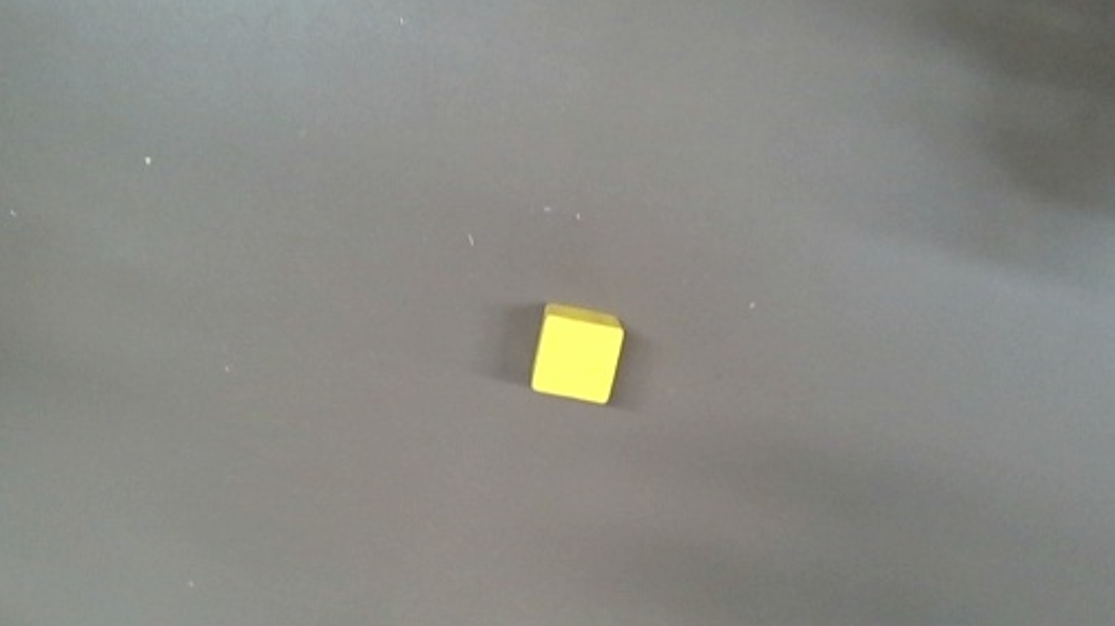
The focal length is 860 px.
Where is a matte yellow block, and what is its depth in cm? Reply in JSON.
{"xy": [578, 352], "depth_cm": 54.5}
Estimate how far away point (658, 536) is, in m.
0.620
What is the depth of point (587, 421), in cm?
60.1
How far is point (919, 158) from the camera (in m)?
0.550
